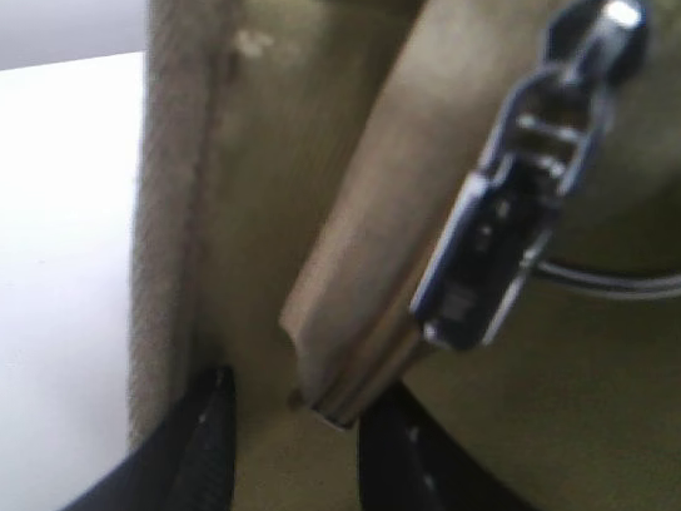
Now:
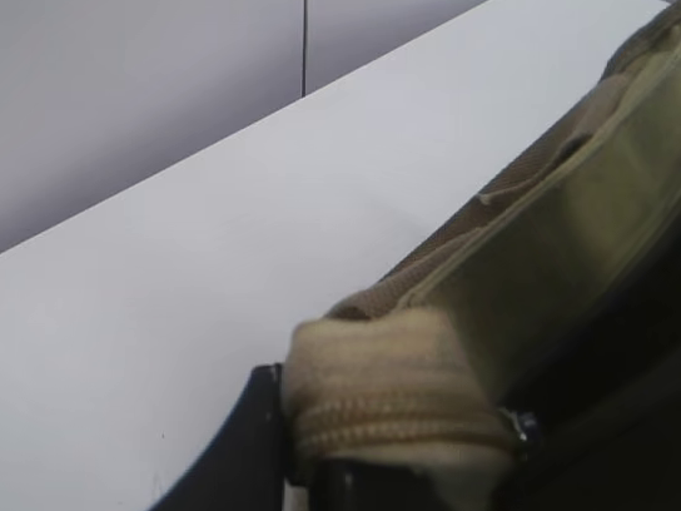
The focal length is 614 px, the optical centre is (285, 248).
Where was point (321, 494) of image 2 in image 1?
on the gripper
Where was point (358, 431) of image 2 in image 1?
on the gripper
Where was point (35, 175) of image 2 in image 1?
out of view
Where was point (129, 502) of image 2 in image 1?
out of view
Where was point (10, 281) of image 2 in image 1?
out of view
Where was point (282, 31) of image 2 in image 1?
out of view
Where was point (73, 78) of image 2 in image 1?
out of view
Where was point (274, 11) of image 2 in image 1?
out of view
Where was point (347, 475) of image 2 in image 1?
on the gripper
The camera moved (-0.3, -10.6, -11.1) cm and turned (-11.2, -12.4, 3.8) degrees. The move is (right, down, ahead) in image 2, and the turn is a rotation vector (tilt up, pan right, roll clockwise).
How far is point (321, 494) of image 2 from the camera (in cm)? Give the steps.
Same point in image 1: it moves with the camera, so can't triangulate
Estimated depth ≈ 7.8 cm
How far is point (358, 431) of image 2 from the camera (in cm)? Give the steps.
Same point in image 1: it moves with the camera, so can't triangulate
Estimated depth ≈ 8.8 cm
